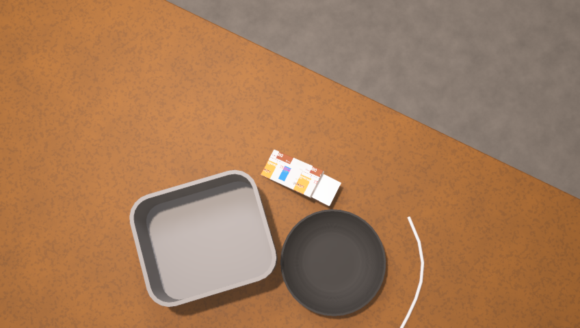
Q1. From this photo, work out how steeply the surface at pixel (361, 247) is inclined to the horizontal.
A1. 26°

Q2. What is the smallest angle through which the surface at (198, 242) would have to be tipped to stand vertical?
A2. 90°

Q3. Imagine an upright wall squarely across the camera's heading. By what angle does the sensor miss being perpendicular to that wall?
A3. 10°

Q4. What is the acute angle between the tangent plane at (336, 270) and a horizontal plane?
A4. 0°

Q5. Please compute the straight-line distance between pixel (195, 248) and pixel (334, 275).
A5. 222 millimeters

